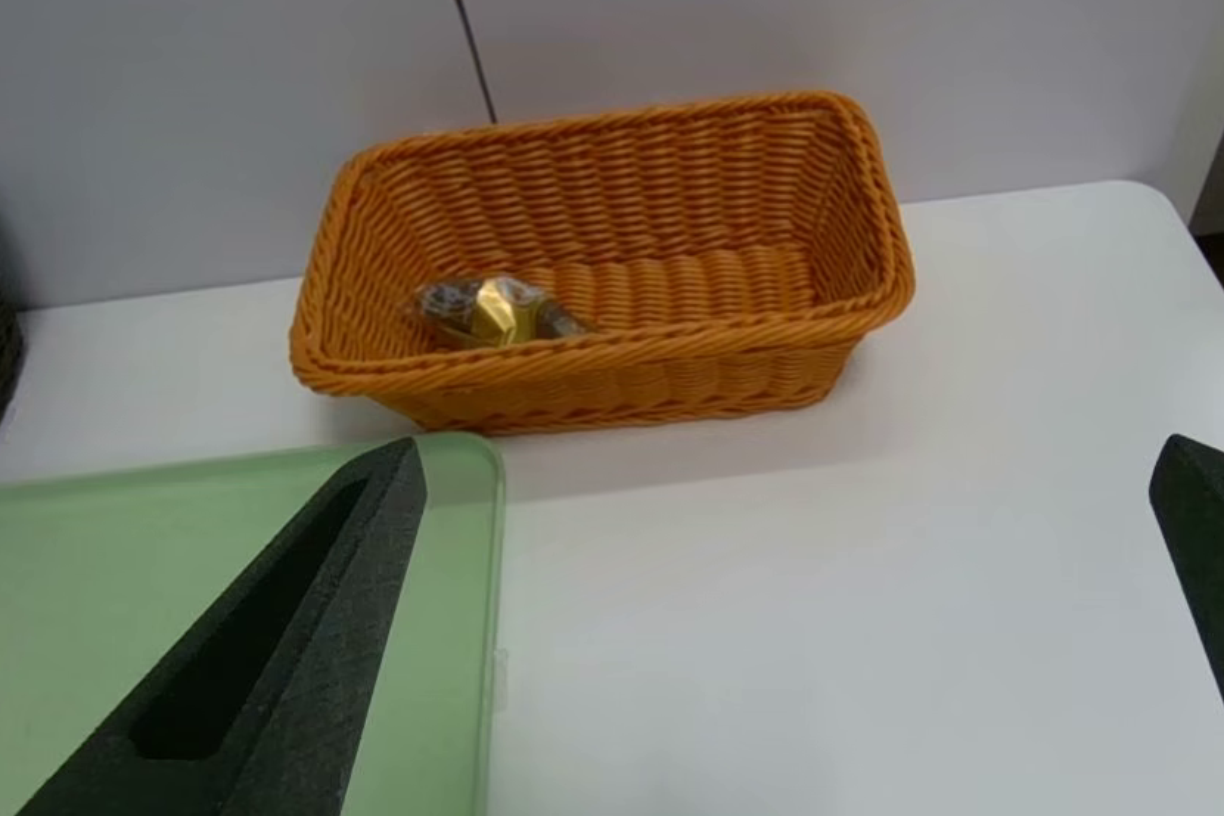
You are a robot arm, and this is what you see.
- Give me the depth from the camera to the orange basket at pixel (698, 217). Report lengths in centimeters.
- 56.6 centimeters
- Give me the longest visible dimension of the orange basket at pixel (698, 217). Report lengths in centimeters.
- 29.4 centimeters
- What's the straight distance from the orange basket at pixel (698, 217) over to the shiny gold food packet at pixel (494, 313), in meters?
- 0.138 meters
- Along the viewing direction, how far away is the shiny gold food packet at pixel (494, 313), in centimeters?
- 51.4 centimeters
